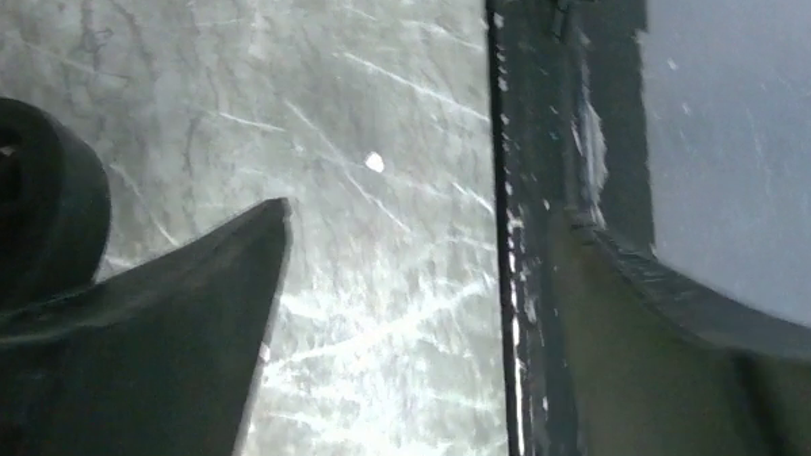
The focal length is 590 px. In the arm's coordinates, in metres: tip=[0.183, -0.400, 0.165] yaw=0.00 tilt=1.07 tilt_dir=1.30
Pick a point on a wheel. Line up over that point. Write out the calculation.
Wheel: pixel (16, 248)
Going straight down, the gripper lands at: (292, 213)
Offset right in the image ≈ -0.101 m
Offset up in the image ≈ -0.013 m
Image right, in the arm's axes = (cos(yaw), sin(yaw)) = (cos(0.00), sin(0.00)) = (1.000, 0.000)
Image up, in the arm's axes = (-sin(yaw), cos(yaw)) = (0.000, 1.000)
Move = offset right × image right + offset up × image up = -0.101 × (1.000, 0.000) + (-0.013) × (0.000, 1.000) = (-0.101, -0.013) m
Target = tip + move = (0.183, -0.400) + (-0.101, -0.013) = (0.082, -0.413) m
Length of the move = √((-0.101)² + (-0.013)²) = 0.102 m
Lined up to begin with (within 0.02 m)? 0.102 ≥ 0.02, so no
